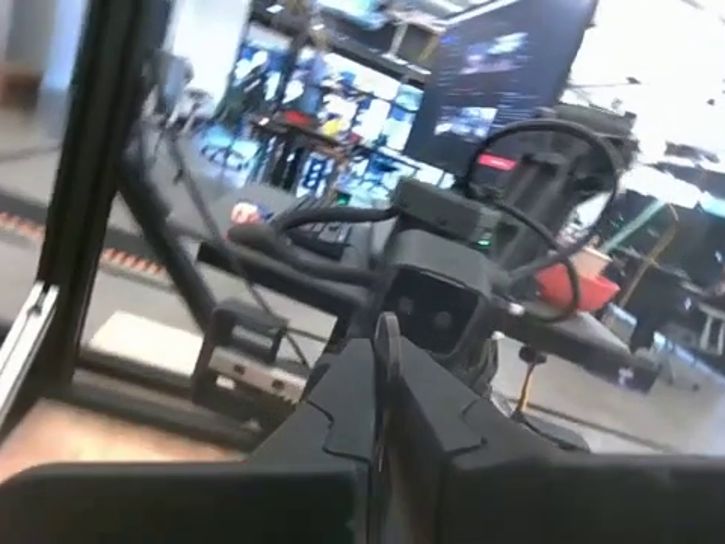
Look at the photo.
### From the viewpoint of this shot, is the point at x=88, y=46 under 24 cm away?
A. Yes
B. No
B

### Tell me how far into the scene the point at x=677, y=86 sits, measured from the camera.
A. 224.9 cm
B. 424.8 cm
B

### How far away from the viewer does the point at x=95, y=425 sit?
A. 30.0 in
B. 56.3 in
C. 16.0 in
C

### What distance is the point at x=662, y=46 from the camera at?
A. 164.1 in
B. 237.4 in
A

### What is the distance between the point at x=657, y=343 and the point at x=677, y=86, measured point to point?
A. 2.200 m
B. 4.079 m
A

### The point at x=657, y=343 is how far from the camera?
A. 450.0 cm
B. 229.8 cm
A

